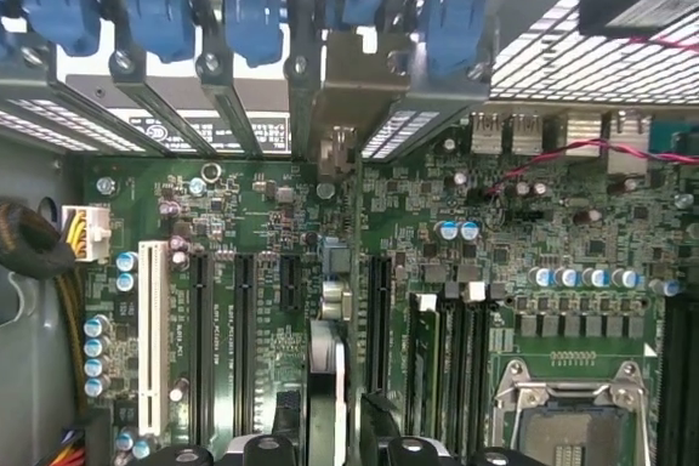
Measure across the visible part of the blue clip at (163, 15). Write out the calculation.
Physical span ≈ 1.3 cm
Edges: (130, 22), (191, 11)
Span in pixels = √((191 - 130)² + (22 - 11)²) = 62 px
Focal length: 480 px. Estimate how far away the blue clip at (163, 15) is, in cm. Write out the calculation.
Distance from the camera = focal length × physical span / span in pixels = 480 × 1.3 / 62 = 10.1 cm
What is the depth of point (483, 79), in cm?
11.2
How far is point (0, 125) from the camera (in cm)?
15.1
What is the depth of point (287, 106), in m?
0.133
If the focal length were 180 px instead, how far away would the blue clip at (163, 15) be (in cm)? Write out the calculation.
Distance from the camera = focal length × physical span / span in pixels = 180 × 1.3 / 62 = 3.8 cm
